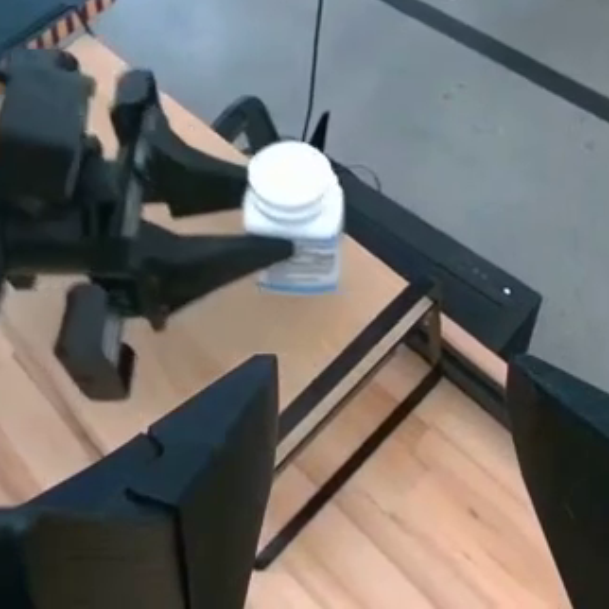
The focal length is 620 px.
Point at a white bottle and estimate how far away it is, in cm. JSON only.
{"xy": [294, 205], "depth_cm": 29.1}
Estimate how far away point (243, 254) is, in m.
0.304
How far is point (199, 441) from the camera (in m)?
0.072
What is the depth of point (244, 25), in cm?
200.2
